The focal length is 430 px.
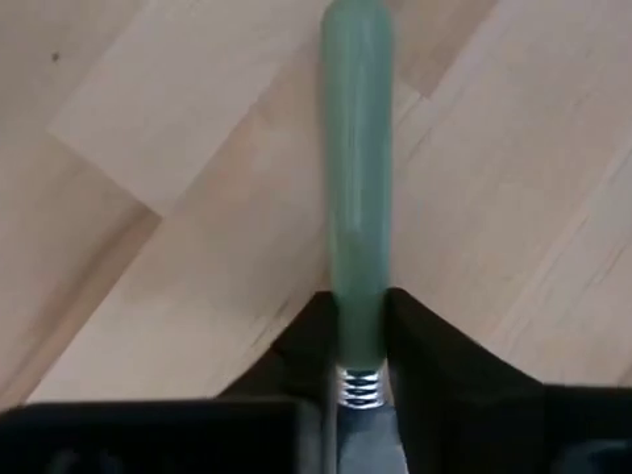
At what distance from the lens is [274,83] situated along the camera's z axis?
10.3cm

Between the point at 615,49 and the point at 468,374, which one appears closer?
the point at 468,374

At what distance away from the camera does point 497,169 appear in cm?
10.0

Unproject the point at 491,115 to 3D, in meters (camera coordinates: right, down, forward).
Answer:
(0.042, -0.029, 0.100)

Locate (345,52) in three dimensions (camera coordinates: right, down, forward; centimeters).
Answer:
(0.6, -3.9, 8.9)

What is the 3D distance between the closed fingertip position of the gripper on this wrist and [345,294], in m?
0.02

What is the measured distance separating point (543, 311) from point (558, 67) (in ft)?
0.19

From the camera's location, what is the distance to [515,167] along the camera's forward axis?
10.0 centimetres

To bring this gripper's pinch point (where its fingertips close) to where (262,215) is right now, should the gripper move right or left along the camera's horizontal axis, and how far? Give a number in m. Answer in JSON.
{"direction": "left", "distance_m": 0.025}

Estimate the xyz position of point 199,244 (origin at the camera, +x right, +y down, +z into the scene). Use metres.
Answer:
(-0.028, 0.002, 0.101)

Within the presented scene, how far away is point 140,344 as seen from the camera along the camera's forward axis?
10.1cm

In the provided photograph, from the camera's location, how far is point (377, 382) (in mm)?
93

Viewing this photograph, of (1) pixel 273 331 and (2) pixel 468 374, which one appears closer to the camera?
(2) pixel 468 374

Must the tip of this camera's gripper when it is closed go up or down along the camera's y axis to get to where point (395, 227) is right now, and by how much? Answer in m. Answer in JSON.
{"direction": "up", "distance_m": 0.021}

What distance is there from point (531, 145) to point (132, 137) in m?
0.10

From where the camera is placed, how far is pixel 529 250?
0.324ft

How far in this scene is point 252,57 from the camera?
4.06 inches

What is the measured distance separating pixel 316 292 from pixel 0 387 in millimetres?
79

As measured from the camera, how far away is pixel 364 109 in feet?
0.29

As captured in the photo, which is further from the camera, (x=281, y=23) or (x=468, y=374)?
(x=281, y=23)

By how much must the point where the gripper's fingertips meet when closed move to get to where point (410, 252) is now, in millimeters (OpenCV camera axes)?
(10, -15, -9)

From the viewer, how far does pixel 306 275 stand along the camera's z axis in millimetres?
100

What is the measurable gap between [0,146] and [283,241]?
7.3 centimetres

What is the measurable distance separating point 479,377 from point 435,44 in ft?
0.26
